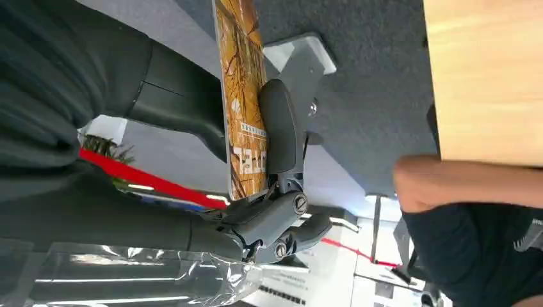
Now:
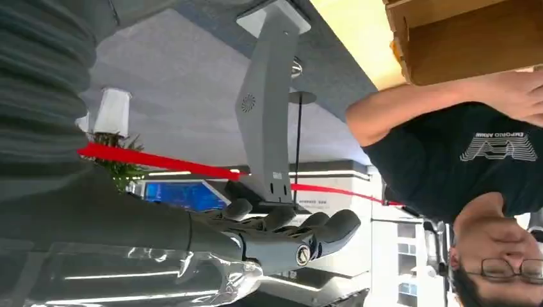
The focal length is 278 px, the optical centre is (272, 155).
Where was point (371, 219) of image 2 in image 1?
[354, 274]
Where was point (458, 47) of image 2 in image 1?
out of view
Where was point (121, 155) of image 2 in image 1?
[111, 167]
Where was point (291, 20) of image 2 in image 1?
[318, 59]
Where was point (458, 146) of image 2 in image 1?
[511, 229]
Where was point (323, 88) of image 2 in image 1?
[333, 133]
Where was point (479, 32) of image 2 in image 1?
out of view
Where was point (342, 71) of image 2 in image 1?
[357, 119]
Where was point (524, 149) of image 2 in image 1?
out of view
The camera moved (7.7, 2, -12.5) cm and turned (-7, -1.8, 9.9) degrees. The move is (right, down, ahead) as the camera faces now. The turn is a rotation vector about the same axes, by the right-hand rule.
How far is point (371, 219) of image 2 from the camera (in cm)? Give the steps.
In image 1: (354, 274)
Lens distortion: small
Corrected for the turn = (354, 274) rotated by (7, 1.8, -9.9) degrees = (376, 221)
Disparity in x = 376 - 371 = 5 px, too small to triangulate
Depth by eye ~ 596.9 cm
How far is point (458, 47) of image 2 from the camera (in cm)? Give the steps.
In image 1: out of view, so can't triangulate
Depth by eye ~ 24.9 cm
